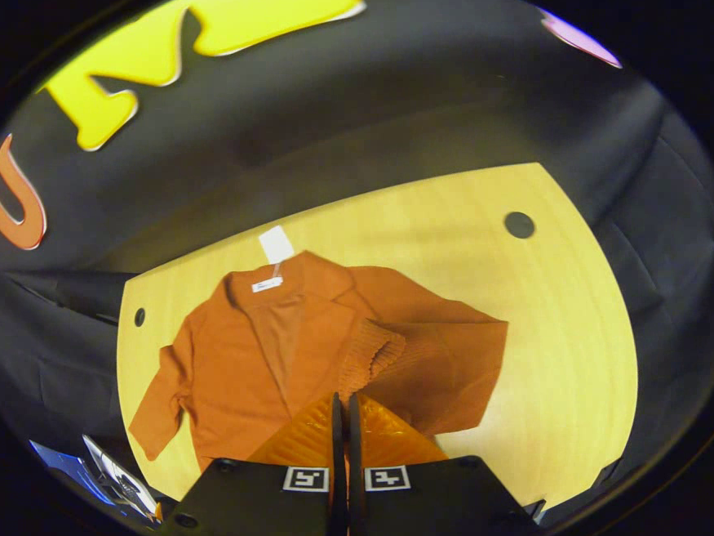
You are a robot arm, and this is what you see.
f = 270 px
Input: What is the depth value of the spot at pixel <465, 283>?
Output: ~36.2 cm
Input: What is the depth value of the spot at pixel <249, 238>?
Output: ~50.5 cm
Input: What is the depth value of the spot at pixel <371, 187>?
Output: ~45.4 cm
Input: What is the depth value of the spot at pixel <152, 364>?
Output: ~42.4 cm
